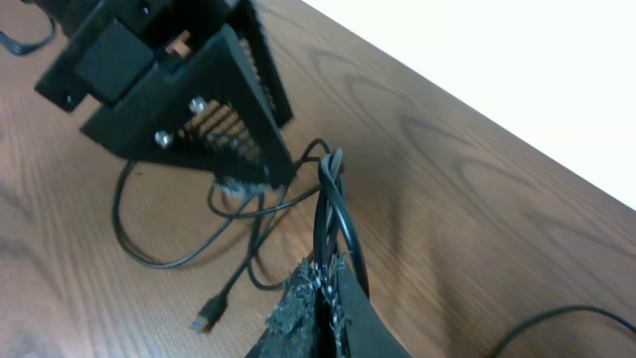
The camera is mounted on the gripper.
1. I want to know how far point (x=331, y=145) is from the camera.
16.2 in
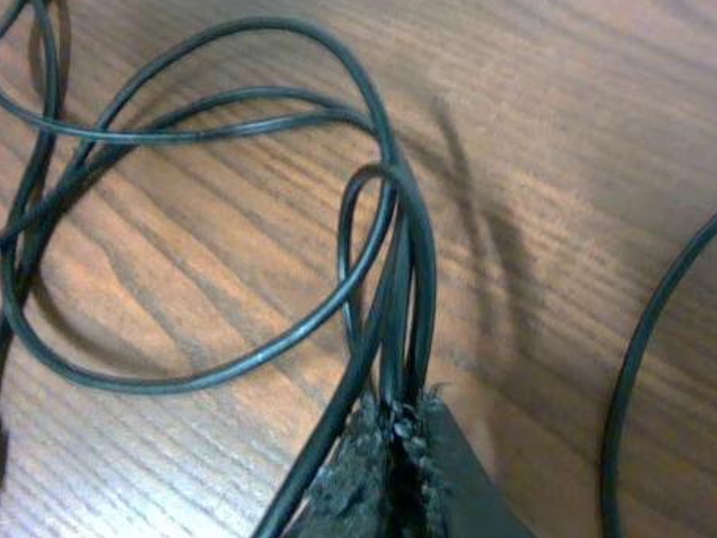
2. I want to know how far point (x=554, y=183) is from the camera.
7.2 in
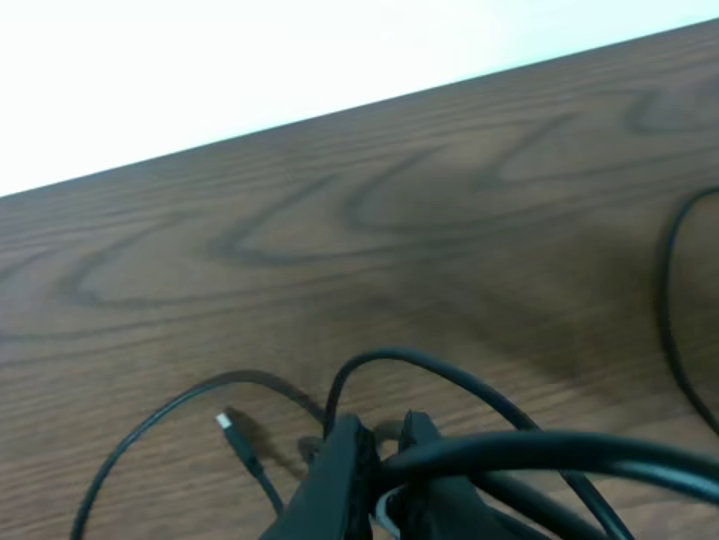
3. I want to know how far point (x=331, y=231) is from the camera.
13.8 in
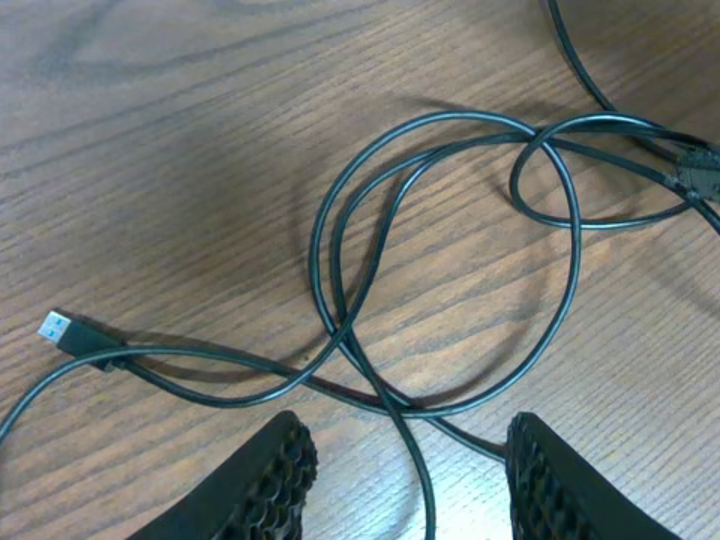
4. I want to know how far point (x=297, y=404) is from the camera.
9.3 in
